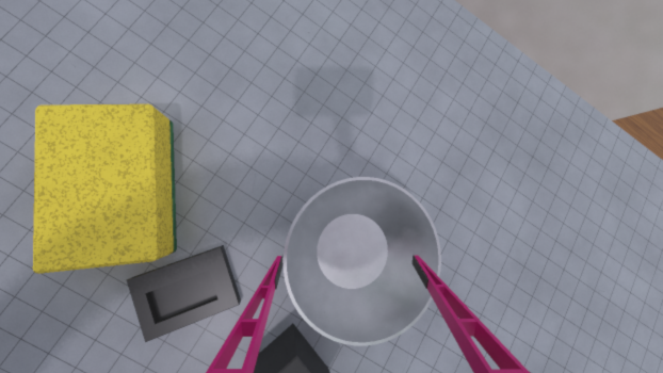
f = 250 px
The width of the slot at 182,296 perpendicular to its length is 0.9 in.
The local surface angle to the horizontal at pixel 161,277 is 0°.
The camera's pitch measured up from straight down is 13°.
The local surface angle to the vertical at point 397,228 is 44°.
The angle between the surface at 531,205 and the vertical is 90°.
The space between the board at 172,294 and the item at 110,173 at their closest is 0.3 in.
